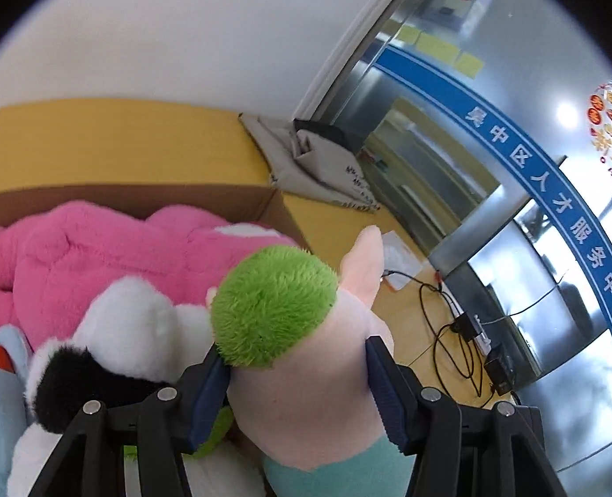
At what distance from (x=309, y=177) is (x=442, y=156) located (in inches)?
14.41

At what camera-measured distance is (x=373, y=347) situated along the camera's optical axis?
0.100 m

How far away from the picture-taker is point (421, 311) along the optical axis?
19.50 inches

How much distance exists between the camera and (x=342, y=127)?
870 mm

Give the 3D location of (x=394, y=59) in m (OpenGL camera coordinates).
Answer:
(0.275, 0.591, -0.660)

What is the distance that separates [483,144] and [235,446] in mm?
733

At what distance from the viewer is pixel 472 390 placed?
0.408 m

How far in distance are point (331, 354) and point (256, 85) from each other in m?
0.828

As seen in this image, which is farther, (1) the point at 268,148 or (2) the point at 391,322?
(1) the point at 268,148

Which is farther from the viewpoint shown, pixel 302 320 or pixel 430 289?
pixel 430 289

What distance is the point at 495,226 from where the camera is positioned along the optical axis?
0.532m

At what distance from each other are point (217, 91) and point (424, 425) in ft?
2.729

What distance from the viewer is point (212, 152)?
49.7 centimetres

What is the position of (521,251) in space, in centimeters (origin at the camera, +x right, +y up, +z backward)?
(50.6, 0.5, -49.0)

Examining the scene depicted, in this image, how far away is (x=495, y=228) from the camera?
20.96 inches

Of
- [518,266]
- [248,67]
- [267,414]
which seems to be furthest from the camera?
[248,67]

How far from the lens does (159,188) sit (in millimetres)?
242

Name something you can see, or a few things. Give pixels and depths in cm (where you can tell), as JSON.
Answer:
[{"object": "box", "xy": [208, 202]}, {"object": "pig plush", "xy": [309, 360], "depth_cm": 9.3}]
